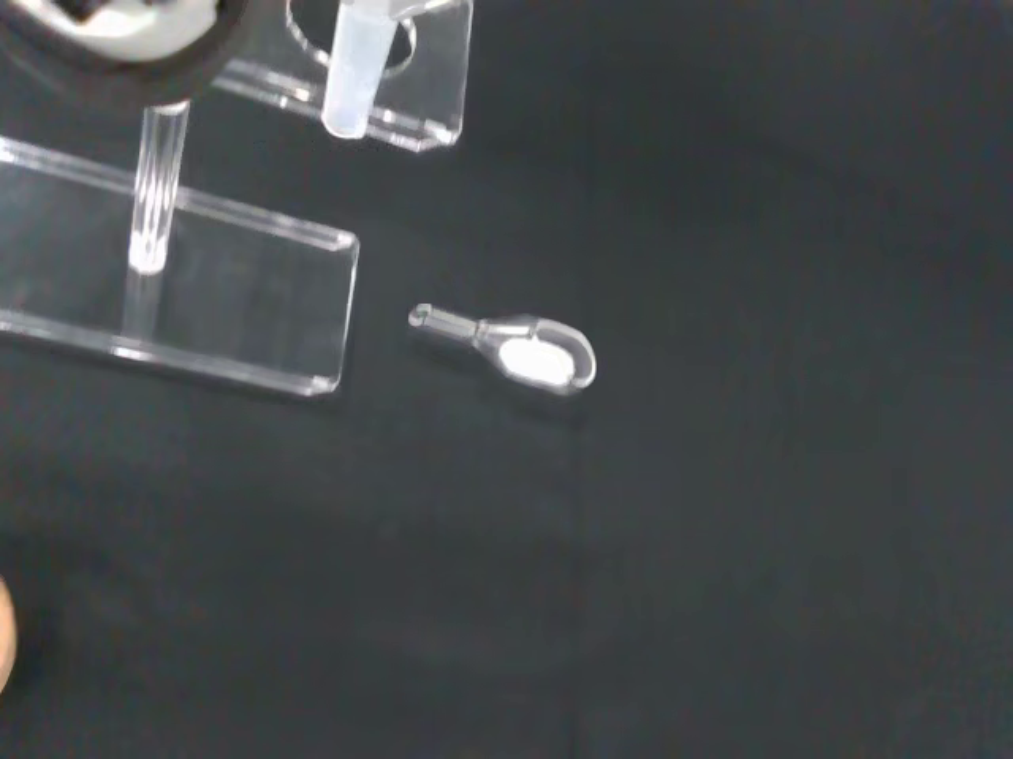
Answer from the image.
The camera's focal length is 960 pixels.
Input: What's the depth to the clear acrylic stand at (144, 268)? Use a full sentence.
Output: Relative to the camera, the clear acrylic stand at (144, 268) sits at a depth of 47 cm.
